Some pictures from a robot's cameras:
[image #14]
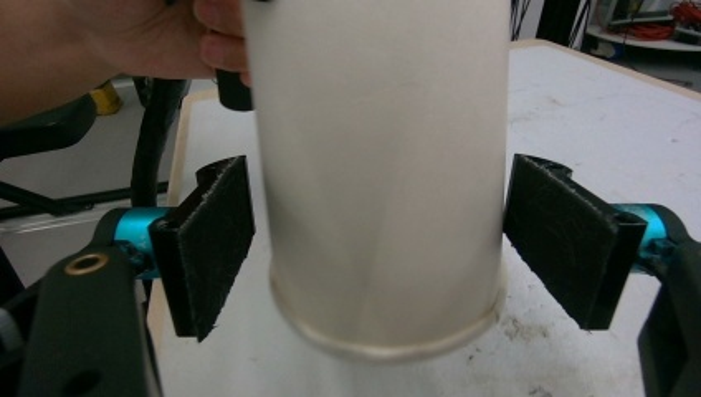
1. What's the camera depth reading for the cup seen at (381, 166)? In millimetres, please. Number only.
76
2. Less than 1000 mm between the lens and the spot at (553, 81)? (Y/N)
Y
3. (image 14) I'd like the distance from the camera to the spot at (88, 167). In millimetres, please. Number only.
1737
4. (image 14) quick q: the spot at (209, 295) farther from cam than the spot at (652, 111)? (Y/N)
N
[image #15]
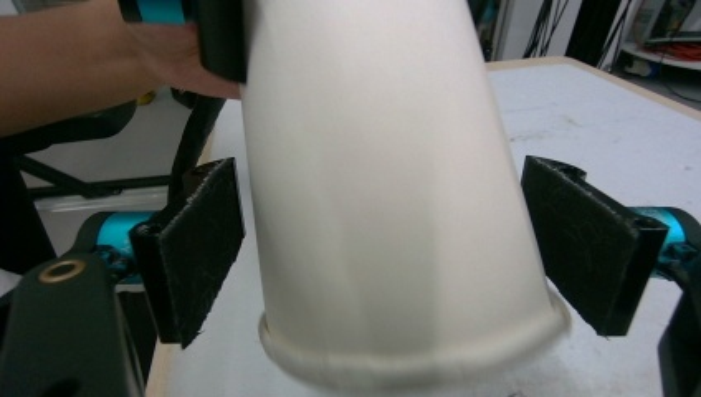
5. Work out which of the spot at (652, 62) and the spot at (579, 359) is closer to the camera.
spot at (579, 359)
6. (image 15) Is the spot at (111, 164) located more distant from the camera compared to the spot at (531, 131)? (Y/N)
Y
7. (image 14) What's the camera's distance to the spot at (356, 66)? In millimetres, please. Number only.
70
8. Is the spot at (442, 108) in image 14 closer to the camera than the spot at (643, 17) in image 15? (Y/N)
Y
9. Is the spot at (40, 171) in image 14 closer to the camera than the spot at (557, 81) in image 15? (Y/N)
N
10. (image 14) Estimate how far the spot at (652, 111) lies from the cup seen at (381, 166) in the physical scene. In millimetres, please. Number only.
408
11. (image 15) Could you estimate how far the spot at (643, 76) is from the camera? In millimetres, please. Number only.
2380
